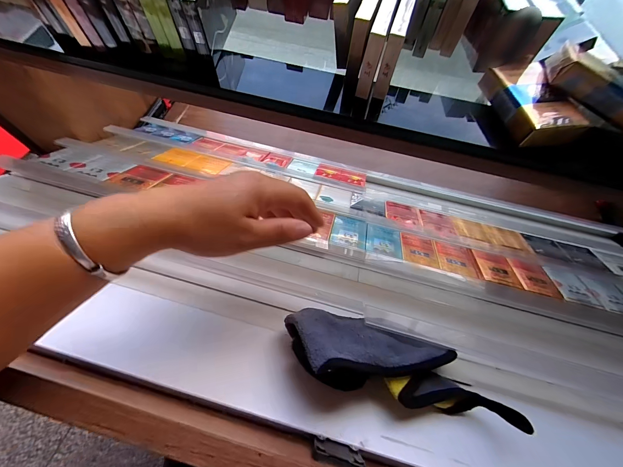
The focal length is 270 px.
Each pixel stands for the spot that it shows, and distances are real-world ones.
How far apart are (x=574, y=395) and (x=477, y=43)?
1.222ft

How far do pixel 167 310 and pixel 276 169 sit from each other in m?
0.379

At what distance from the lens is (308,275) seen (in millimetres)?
357

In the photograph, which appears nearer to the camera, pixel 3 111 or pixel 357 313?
pixel 357 313

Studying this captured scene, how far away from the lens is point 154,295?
280 mm

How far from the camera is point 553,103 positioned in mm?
231

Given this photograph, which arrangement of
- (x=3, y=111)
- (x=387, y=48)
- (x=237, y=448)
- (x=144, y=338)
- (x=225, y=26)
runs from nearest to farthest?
(x=237, y=448)
(x=387, y=48)
(x=144, y=338)
(x=225, y=26)
(x=3, y=111)

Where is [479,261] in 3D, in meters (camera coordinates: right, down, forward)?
(0.260, 0.043, 0.412)

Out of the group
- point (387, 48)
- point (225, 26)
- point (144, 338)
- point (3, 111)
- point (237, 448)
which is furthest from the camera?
point (3, 111)

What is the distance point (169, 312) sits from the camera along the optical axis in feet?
0.890

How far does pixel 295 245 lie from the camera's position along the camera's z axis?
1.304 feet

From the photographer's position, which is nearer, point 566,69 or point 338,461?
point 338,461

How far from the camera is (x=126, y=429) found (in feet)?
0.545

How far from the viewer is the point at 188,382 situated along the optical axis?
226 mm

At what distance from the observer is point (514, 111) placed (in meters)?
0.235

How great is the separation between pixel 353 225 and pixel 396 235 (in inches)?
2.89

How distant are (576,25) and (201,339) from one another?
0.485m

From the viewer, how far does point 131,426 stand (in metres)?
0.167

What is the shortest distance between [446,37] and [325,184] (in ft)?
1.037

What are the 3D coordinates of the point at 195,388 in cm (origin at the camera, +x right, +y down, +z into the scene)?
(-9.7, 13.0, 22.2)

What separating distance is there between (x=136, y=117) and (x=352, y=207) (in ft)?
1.955

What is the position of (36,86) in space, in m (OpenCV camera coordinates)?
(-0.480, -0.257, 0.464)

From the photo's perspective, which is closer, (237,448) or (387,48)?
(237,448)
